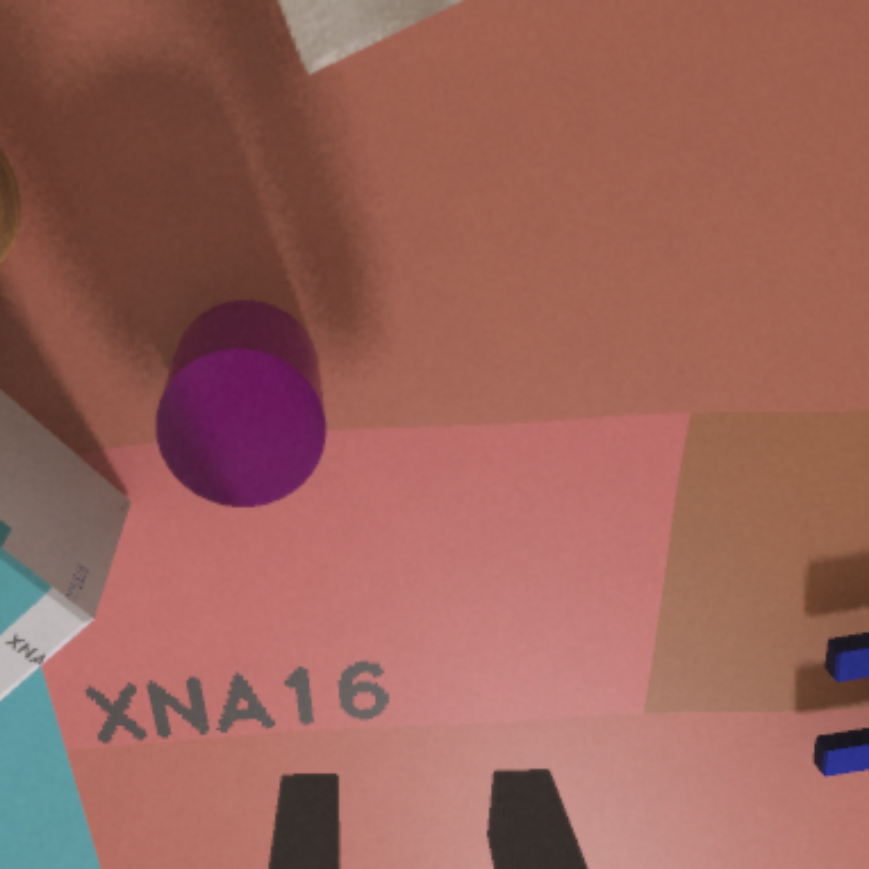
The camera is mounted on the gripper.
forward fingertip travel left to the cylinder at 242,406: 0.018 meters
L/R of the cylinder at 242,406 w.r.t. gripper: left
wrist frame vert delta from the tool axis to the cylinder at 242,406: 0.049 meters up
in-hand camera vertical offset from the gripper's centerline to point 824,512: 0.020 meters up
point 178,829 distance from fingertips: 0.072 meters
